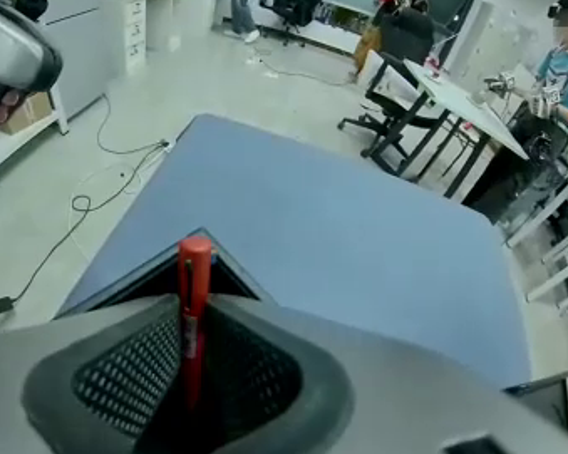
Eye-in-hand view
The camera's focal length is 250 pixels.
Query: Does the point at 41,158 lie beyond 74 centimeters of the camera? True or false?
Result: true
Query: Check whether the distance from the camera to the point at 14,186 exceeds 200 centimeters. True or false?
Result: false
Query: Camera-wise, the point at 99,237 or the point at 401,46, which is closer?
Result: the point at 99,237
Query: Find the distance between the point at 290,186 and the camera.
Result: roughly 34.0 centimeters
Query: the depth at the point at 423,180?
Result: roughly 214.3 centimeters
